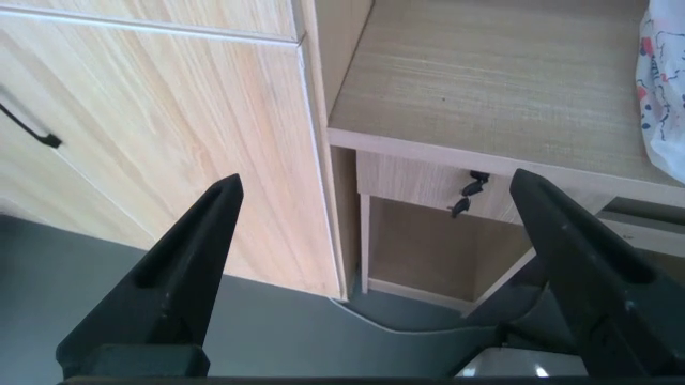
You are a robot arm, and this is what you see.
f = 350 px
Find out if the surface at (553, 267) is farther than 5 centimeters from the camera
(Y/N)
Y
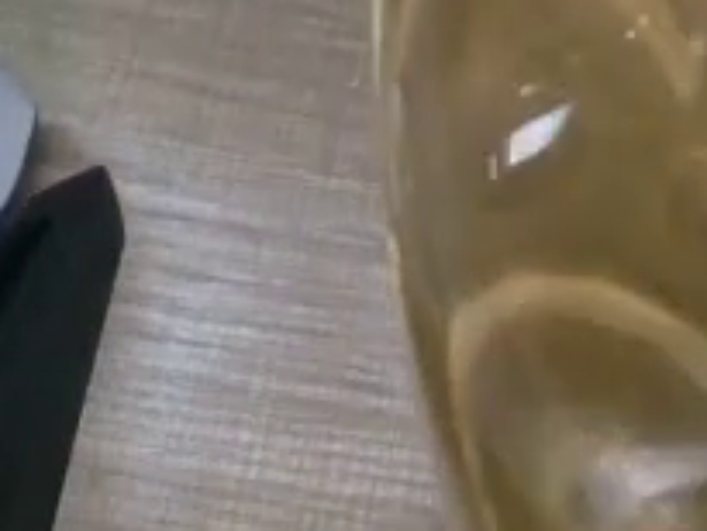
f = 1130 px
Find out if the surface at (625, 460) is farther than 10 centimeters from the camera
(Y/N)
Y
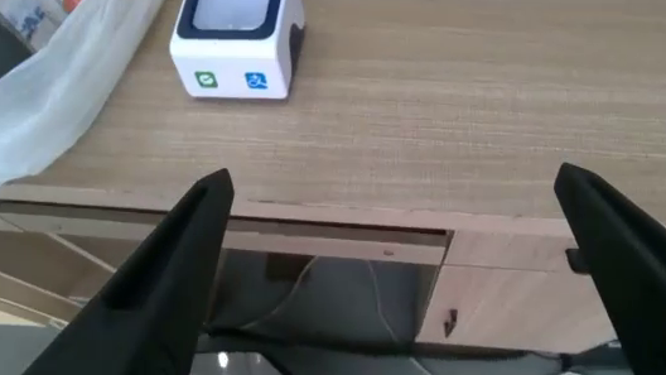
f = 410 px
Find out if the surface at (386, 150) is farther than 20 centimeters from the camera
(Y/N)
Y
